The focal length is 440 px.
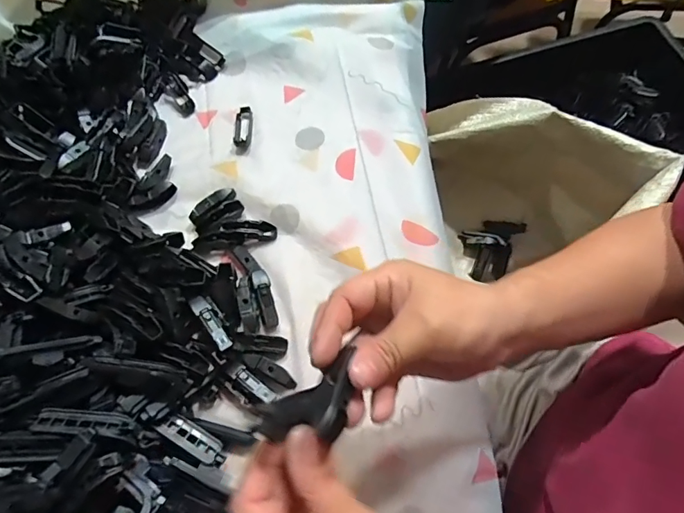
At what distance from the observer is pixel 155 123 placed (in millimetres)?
490

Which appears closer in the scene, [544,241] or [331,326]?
[331,326]

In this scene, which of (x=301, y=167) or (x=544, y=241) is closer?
(x=301, y=167)

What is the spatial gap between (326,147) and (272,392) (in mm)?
259

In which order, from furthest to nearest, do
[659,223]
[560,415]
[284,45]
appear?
1. [284,45]
2. [560,415]
3. [659,223]

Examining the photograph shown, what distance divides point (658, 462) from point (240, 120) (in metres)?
0.463

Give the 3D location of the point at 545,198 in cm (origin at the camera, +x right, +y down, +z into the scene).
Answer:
(30.5, -8.7, 66.3)

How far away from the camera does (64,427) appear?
1.002ft

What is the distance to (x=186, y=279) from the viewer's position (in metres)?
0.383

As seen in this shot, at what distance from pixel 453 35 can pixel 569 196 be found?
37.8 cm

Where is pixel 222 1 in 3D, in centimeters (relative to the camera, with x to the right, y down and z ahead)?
(-14.6, -31.2, 54.1)

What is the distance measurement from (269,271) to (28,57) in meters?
0.361

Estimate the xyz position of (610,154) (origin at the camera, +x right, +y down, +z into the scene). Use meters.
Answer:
(0.319, -0.121, 0.525)

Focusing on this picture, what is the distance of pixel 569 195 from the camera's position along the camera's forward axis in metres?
0.634

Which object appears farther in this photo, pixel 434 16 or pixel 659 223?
pixel 434 16

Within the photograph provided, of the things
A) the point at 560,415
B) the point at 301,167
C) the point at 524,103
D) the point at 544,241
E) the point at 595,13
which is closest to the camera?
the point at 560,415

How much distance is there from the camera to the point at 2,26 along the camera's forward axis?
1.631 feet

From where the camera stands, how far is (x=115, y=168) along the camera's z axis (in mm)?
459

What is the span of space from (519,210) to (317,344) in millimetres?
566

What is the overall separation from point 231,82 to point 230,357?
324 millimetres

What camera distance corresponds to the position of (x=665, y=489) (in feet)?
0.716

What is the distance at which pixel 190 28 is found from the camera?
53.0 cm

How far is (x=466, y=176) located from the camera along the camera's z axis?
67.9 cm
